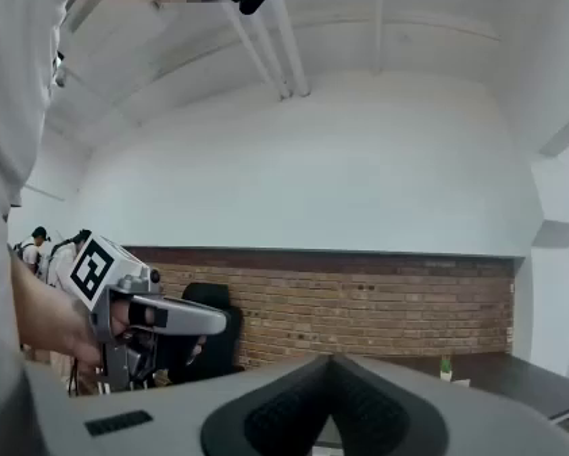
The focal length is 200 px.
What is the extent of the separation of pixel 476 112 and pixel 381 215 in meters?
1.269

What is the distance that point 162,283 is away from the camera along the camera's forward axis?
184.5cm

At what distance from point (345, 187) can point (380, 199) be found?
9.53 inches

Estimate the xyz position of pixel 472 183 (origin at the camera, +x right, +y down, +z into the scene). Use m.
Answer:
(1.206, -0.344, 0.994)

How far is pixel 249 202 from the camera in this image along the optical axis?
4.988 feet

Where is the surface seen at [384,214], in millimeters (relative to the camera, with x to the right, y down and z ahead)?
(604, -95, 1152)

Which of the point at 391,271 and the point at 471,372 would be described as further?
the point at 391,271

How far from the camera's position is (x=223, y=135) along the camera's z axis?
1.848 m

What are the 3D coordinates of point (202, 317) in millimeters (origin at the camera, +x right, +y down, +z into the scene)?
(-93, 93, 208)

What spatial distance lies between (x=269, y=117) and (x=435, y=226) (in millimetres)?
1570

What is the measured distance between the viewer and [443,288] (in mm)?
1001

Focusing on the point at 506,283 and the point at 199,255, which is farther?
the point at 199,255

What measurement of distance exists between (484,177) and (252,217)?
1.654m

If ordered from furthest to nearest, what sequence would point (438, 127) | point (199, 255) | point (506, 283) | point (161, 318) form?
point (199, 255)
point (438, 127)
point (506, 283)
point (161, 318)

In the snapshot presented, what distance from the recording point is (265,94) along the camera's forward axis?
6.074 feet

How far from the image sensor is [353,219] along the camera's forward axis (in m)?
1.212

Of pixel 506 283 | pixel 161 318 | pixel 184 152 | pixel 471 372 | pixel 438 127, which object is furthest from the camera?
pixel 184 152

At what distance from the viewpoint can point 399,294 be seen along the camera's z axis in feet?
3.616

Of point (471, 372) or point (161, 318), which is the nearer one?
point (161, 318)

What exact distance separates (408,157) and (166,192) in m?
2.079

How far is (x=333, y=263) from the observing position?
131.8 cm

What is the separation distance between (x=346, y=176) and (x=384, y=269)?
669mm

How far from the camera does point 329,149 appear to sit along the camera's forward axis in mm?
1417
